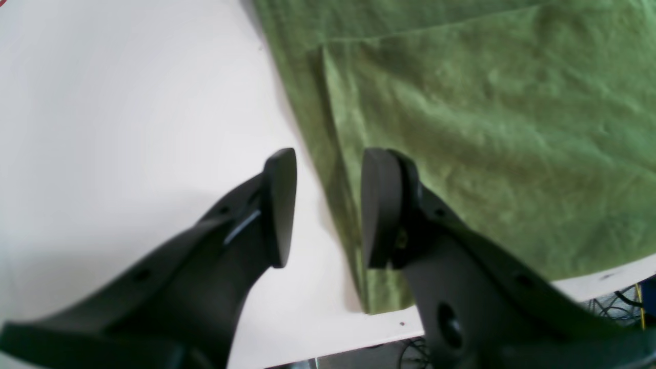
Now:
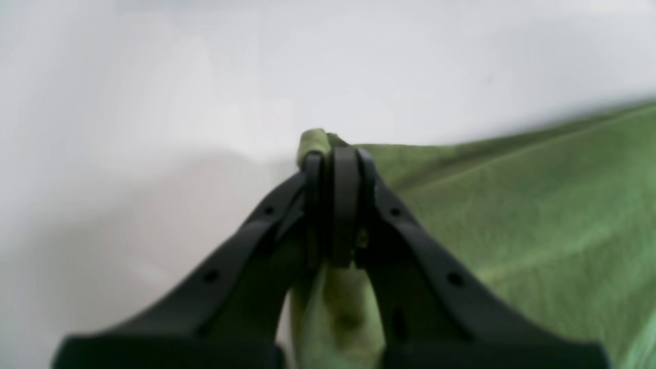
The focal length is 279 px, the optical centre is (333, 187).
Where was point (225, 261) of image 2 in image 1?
on the gripper
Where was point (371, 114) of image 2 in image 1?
out of view
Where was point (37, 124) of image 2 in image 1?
out of view
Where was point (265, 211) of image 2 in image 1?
on the gripper
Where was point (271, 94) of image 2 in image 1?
out of view
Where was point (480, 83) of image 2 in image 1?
out of view
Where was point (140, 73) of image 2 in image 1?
out of view
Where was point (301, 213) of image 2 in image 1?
on the gripper
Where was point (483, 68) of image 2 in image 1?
out of view
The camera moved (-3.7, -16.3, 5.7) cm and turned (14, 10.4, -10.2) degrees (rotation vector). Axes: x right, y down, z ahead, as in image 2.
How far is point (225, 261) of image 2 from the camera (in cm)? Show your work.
Same point in image 1: it moves with the camera, so can't triangulate
Depth ≈ 6.6 cm
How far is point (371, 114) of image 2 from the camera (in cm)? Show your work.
Same point in image 1: out of view, so can't triangulate
Depth ≈ 17.3 cm
